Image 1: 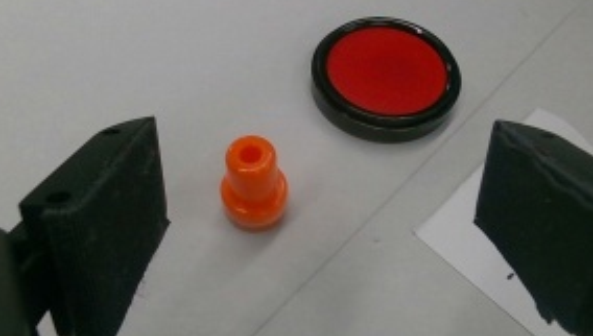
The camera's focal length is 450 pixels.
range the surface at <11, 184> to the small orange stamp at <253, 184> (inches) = 4
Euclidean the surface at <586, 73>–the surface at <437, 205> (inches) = 5
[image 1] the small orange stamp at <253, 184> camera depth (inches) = 6
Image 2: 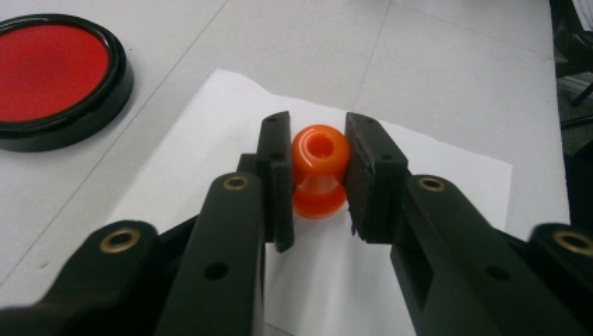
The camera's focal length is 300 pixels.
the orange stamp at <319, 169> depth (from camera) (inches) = 4
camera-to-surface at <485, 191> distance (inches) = 5
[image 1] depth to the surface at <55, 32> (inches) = 9
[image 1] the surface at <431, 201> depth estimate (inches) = 7
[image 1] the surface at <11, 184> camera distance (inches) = 7
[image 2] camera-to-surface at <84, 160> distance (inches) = 5
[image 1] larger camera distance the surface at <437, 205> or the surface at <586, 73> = surface at <586, 73>
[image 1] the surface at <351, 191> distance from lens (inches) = 7
